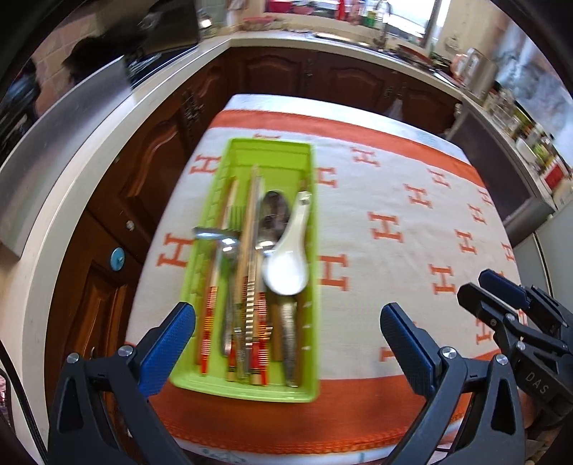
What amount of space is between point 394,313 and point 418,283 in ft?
0.632

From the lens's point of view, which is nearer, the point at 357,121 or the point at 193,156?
the point at 193,156

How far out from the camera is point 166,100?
35.4cm

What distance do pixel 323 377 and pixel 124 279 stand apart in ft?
1.173

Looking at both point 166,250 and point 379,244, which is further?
point 379,244

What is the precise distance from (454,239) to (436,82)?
88.9cm

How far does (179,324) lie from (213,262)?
0.144m

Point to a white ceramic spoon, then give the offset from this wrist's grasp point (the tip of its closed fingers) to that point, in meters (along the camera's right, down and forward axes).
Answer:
(286, 264), offset (0.002, -0.013, 0.087)

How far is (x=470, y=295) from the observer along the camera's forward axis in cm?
11.2

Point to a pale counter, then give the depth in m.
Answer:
(107, 151), 0.212 m

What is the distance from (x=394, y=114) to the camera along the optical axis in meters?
0.812

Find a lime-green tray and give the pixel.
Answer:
(268, 146)

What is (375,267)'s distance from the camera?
254mm

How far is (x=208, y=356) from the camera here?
18.6 centimetres

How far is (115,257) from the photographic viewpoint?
0.287 m

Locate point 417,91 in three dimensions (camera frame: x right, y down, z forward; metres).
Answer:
(0.607, -0.692, 0.692)

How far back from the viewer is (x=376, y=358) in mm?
200

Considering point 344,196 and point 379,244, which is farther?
point 344,196

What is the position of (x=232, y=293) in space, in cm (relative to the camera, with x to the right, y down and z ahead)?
(-5.4, 5.2, 21.8)

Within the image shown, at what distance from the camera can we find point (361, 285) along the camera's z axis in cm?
24.0
